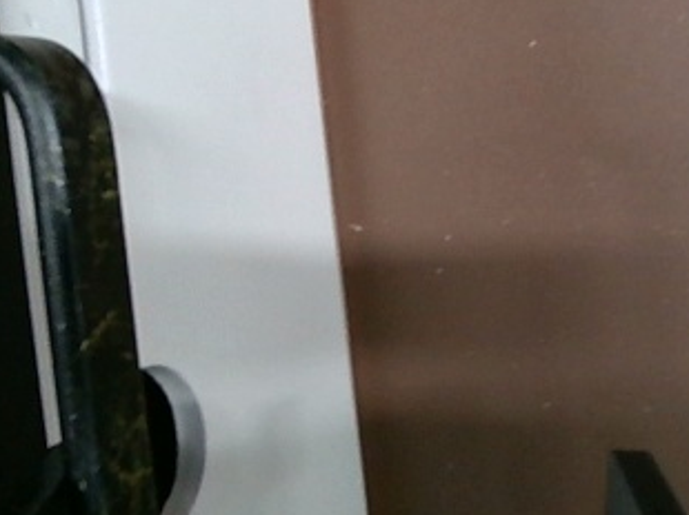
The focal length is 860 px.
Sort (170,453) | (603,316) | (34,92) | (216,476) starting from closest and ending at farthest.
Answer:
1. (34,92)
2. (170,453)
3. (216,476)
4. (603,316)

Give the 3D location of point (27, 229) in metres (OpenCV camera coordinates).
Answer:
(-0.061, -0.006, 0.171)

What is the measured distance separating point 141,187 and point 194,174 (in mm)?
20

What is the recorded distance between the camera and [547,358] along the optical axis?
0.27 metres

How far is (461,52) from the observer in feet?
0.88

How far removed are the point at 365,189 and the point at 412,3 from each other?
2.51 inches

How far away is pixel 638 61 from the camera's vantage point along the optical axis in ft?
0.80

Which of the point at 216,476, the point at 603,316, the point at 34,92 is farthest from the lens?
the point at 603,316

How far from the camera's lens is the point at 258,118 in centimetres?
25.3

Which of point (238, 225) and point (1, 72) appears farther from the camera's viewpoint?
point (238, 225)

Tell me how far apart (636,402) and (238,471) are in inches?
4.68

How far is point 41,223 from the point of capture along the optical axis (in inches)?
5.13

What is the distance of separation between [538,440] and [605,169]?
0.292ft

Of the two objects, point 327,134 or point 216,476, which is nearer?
point 216,476

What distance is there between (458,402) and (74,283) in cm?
18.0

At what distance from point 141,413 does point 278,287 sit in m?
0.12

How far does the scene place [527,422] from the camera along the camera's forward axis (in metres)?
0.28

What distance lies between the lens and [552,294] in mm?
267

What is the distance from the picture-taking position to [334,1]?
285 mm

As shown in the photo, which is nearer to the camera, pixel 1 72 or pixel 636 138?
pixel 1 72

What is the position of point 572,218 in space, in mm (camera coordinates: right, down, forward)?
(70, -12, 260)

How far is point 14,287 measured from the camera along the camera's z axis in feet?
0.55

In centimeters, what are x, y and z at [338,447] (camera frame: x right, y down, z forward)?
(-0.1, 6.1, 28.6)
